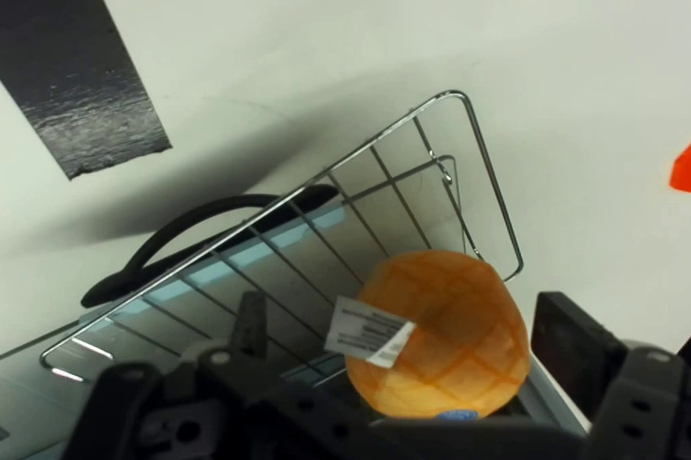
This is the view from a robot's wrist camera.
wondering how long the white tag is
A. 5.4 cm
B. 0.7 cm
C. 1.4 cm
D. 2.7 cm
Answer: D
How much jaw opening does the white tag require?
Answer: 2.0 cm
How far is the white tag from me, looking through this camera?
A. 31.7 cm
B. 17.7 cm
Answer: B
